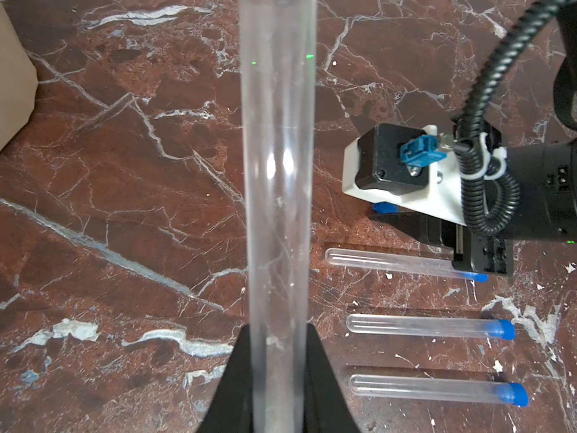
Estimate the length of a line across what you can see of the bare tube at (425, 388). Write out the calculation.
Actual size ≈ 15.9 cm
Edge pixels: (349, 383), (527, 395)
Size in the image = √((527 - 349)² + (395 - 383)²) = 178 px
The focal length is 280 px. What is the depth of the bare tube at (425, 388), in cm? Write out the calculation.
Distance from the camera = focal length · actual size / size in the image = 280 · 15.9 / 178 = 25.0 cm
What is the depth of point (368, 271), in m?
0.27
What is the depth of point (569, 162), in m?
0.15
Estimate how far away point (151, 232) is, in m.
0.24
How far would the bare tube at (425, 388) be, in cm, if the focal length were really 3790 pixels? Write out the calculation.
Distance from the camera = focal length · actual size / size in the image = 3790 · 15.9 / 178 = 338.5 cm
